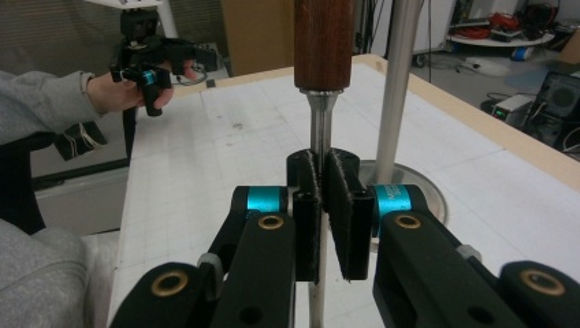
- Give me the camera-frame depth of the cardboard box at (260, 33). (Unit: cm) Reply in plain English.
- 191.1 cm.
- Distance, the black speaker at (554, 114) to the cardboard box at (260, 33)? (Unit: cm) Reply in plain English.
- roughly 162.2 cm
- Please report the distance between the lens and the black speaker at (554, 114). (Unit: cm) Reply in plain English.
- Around 133.2 cm.
